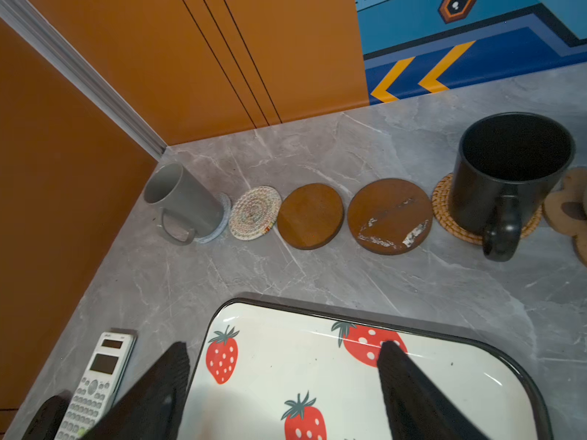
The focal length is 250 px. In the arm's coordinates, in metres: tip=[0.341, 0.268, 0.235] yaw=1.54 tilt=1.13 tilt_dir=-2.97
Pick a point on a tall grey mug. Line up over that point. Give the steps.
Tall grey mug: at (174, 191)
Going straight down, the gripper lands at: (369, 383)
Error right in the image ≈ -0.226 m
Error up in the image ≈ 0.231 m
Image right, in the arm's axes = (cos(yaw), sin(yaw)) = (cos(1.54), sin(1.54)) = (0.031, 1.000)
Image up, in the arm's axes = (-sin(yaw), cos(yaw)) = (-1.000, 0.031)
Move = error right · image right + error up · image up = -0.226 · (0.031, 1.000) + 0.231 · (-1.000, 0.031) = (-0.238, -0.219) m
New position = tip + move = (0.341, 0.268) + (-0.238, -0.219) = (0.103, 0.049) m
Distance to move = √((-0.238)² + (-0.219)²) = 0.323 m
Lined up already (within 0.02 m)? 0.323 ≥ 0.02, so no
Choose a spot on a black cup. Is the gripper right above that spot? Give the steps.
Black cup: at (516, 149)
Going straight down, the gripper lands at: (369, 383)
Error right in the image ≈ 0.195 m
Error up in the image ≈ 0.182 m
Image right, in the arm's axes = (cos(yaw), sin(yaw)) = (cos(1.54), sin(1.54)) = (0.031, 1.000)
Image up, in the arm's axes = (-sin(yaw), cos(yaw)) = (-1.000, 0.031)
Move = error right · image right + error up · image up = 0.195 · (0.031, 1.000) + 0.182 · (-1.000, 0.031) = (-0.176, 0.201) m
New position = tip + move = (0.341, 0.268) + (-0.176, 0.201) = (0.165, 0.469) m
Distance to move = √((-0.176)² + 0.201²) = 0.267 m
Lined up (within 0.02 m)? 0.267 ≥ 0.02, so no
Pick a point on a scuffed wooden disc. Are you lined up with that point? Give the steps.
Scuffed wooden disc: at (389, 214)
Going straight down, the gripper lands at: (369, 383)
Error right in the image ≈ 0.064 m
Error up in the image ≈ 0.178 m
Image right, in the arm's axes = (cos(yaw), sin(yaw)) = (cos(1.54), sin(1.54)) = (0.031, 1.000)
Image up, in the arm's axes = (-sin(yaw), cos(yaw)) = (-1.000, 0.031)
Move = error right · image right + error up · image up = 0.064 · (0.031, 1.000) + 0.178 · (-1.000, 0.031) = (-0.176, 0.070) m
New position = tip + move = (0.341, 0.268) + (-0.176, 0.070) = (0.165, 0.338) m
Distance to move = √((-0.176)² + 0.070²) = 0.189 m
Lined up (within 0.02 m)? 0.189 ≥ 0.02, so no
